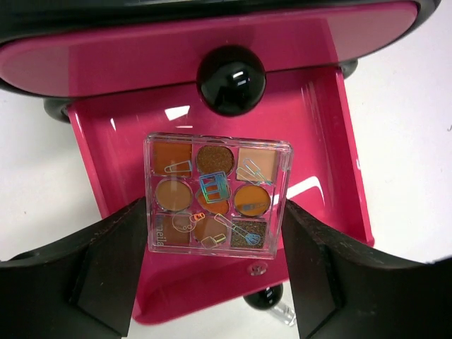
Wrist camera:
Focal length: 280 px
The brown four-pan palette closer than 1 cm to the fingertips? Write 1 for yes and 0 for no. 0
